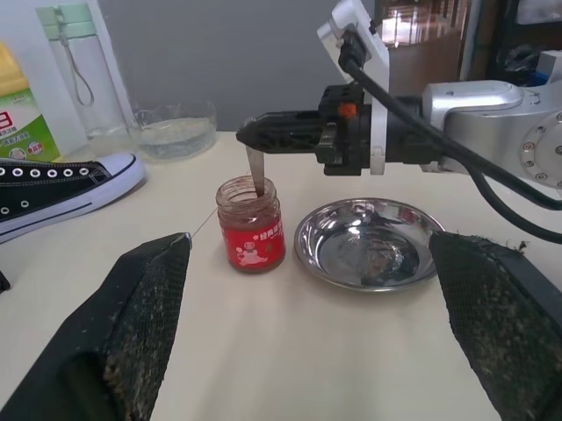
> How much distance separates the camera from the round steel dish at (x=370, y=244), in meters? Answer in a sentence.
The depth of the round steel dish at (x=370, y=244) is 0.341 meters.
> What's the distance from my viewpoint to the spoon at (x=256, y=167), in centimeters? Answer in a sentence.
From the viewpoint of this photo, the spoon at (x=256, y=167) is 29.3 centimeters away.
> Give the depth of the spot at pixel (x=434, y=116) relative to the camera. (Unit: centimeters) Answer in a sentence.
From where the picture was taken, the spot at pixel (x=434, y=116) is about 21.3 centimeters away.
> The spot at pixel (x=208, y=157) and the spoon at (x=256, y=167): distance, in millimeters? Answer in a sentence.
The vector from the spot at pixel (x=208, y=157) to the spoon at (x=256, y=167) has a length of 328 millimeters.
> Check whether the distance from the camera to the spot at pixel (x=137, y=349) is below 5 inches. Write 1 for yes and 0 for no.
1
